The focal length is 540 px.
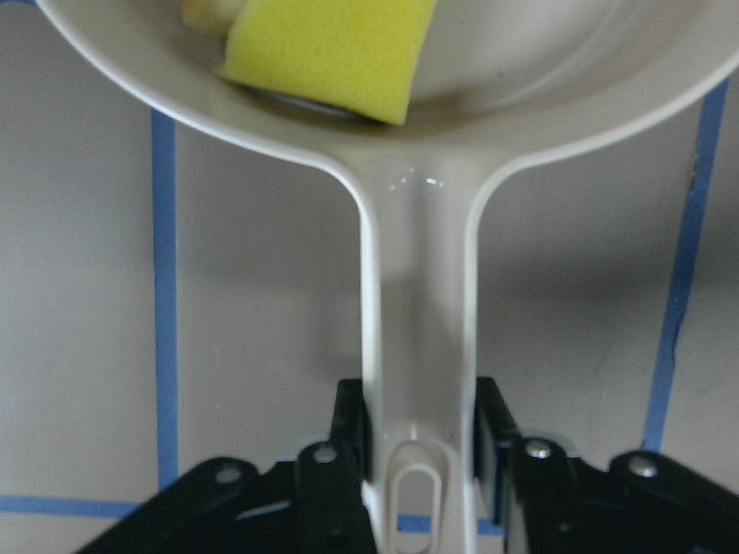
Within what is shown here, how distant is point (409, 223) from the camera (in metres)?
0.154

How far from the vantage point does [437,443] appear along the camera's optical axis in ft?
0.492

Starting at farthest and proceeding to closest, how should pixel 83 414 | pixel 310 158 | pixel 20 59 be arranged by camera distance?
pixel 83 414 > pixel 20 59 > pixel 310 158

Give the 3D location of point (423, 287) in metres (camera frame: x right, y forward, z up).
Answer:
(0.012, 0.153, -0.004)

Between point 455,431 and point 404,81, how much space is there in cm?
11.2

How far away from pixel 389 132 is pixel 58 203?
0.522 feet

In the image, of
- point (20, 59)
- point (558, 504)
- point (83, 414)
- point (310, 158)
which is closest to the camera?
point (558, 504)

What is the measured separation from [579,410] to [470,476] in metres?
0.138

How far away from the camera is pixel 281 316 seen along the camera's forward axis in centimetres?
25.1

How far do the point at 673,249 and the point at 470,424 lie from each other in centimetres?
16.1

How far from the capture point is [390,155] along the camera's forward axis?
15.5 centimetres

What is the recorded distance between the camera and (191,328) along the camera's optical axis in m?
0.251

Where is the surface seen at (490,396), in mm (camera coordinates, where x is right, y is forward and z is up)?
(29, 143, -32)

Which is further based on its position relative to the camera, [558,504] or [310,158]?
[310,158]

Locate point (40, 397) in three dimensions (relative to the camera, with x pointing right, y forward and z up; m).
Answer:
(-0.161, 0.256, -0.058)

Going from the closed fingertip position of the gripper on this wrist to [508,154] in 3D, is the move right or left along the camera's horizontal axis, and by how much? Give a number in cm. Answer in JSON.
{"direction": "right", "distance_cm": 2.3}

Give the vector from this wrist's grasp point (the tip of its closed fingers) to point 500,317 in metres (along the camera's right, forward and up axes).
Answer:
(0.046, 0.095, 0.019)

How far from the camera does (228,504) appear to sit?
0.324 ft

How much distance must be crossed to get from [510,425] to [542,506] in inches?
1.70

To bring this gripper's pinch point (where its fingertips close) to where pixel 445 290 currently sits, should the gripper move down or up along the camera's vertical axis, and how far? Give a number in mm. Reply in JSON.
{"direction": "up", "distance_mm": 35}

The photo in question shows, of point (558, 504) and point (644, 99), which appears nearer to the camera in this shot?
point (558, 504)

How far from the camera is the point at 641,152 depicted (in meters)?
0.241

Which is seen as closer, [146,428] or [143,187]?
[143,187]

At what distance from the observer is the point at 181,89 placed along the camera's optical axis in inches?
6.07

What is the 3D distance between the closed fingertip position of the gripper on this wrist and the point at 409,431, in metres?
0.009

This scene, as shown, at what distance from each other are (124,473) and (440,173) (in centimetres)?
22.0

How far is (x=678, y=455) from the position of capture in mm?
269
